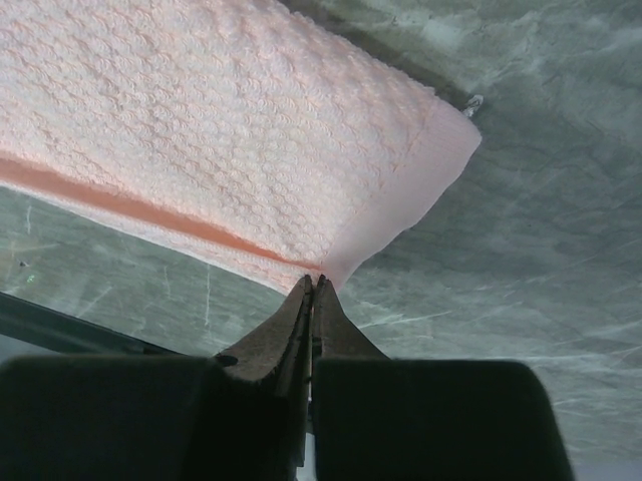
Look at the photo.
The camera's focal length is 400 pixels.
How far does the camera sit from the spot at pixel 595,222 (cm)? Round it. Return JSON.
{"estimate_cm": 11}
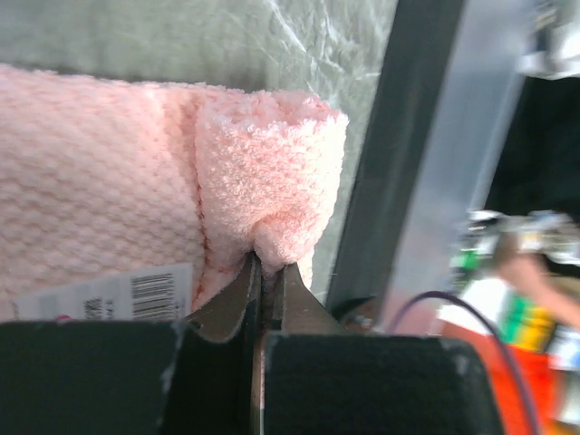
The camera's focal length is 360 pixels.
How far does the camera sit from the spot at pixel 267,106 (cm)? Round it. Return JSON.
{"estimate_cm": 11}
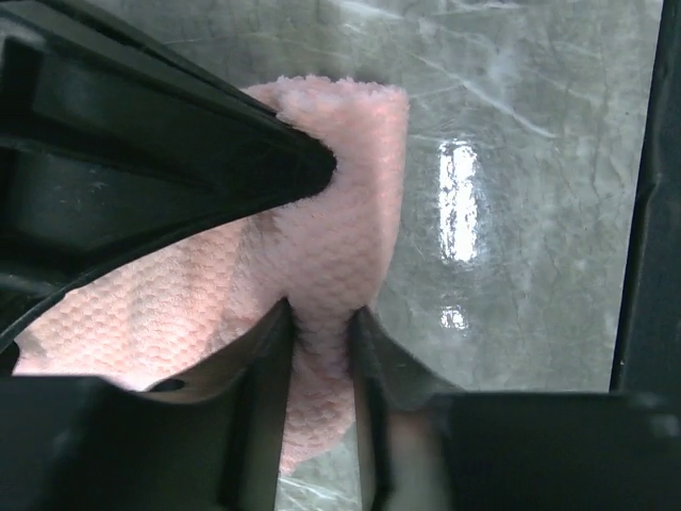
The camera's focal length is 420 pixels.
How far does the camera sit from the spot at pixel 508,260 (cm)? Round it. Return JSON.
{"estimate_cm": 16}
